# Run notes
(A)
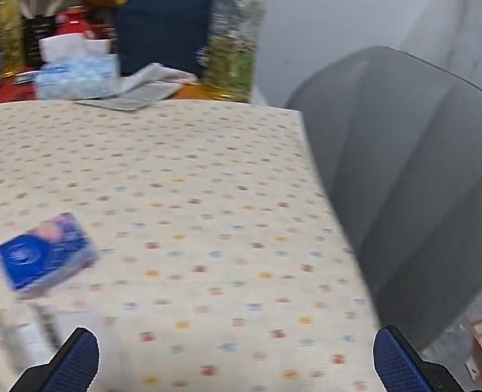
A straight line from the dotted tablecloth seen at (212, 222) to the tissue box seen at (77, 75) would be 36.5cm long.
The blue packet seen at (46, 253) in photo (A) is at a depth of 22.9cm.
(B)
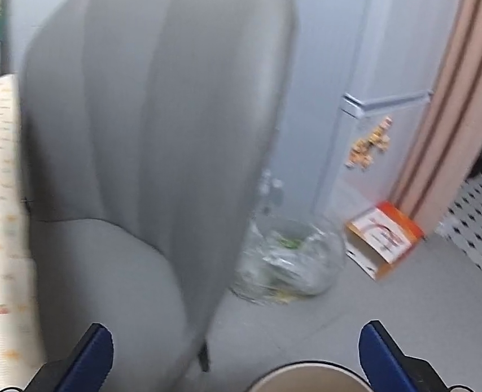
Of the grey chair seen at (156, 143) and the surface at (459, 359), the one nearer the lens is the grey chair seen at (156, 143).
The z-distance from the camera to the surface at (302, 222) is 92.7cm.
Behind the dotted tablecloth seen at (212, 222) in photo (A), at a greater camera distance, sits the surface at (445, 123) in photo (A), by 19.6cm.
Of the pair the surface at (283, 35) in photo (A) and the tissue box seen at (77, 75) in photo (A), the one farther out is the surface at (283, 35) in photo (A).
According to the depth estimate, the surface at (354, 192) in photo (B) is 108.4cm from the camera.
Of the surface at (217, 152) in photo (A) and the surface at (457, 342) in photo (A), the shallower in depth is the surface at (217, 152) in photo (A).
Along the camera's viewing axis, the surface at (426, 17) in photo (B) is 75.4cm out.
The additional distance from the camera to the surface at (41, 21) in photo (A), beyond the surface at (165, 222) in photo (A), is 34.4cm.
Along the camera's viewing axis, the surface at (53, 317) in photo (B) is 45.8cm out.
